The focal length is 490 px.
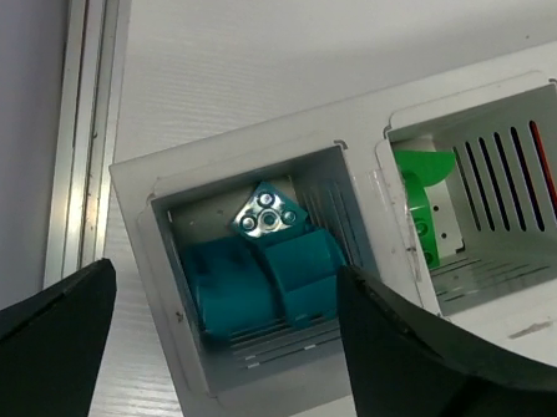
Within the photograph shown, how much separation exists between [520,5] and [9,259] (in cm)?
36.8

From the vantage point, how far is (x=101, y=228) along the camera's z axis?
304 mm

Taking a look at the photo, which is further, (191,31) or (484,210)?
(191,31)

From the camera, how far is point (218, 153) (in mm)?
176

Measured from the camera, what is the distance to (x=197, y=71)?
0.308m

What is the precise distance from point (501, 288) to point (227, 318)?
4.43 inches

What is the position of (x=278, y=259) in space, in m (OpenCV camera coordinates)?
(0.000, 0.022, 0.208)

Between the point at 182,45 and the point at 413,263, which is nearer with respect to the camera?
the point at 413,263

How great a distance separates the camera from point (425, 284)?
7.38 inches

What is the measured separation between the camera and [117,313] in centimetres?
29.2

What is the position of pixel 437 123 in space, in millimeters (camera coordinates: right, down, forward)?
(66, -35, 209)

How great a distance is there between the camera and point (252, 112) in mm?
312

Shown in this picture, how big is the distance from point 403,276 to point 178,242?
13.8 centimetres

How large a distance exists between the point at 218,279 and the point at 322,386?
0.060 meters

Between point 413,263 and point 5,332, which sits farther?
point 413,263

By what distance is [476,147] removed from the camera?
264 millimetres

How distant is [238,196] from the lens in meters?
0.281

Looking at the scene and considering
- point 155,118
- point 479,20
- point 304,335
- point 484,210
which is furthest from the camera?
point 479,20

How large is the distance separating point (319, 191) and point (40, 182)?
18.1 centimetres

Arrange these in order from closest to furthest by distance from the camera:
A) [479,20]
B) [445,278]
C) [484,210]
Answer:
1. [445,278]
2. [484,210]
3. [479,20]

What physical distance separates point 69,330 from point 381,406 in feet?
0.237

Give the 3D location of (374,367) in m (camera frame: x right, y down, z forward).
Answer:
(0.022, 0.036, 0.111)

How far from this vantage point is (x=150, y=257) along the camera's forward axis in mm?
170
